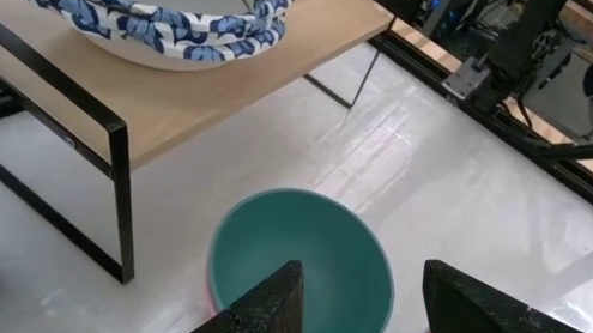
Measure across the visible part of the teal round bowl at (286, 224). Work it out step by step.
True size ≈ 14.7 cm
Opposite edges: (226, 217), (382, 332)
Size in pixels = √((382 - 226)² + (332 - 217)²) = 194 px
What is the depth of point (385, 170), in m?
0.539
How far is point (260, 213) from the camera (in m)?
0.317
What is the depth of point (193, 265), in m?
0.356
